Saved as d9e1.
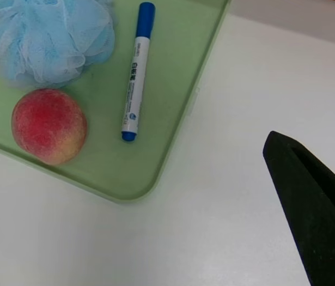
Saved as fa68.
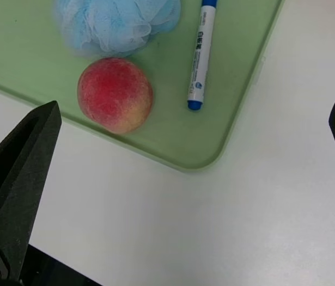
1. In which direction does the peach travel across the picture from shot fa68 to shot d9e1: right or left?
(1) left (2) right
(1)
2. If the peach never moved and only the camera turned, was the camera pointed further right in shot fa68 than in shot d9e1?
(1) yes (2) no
(2)
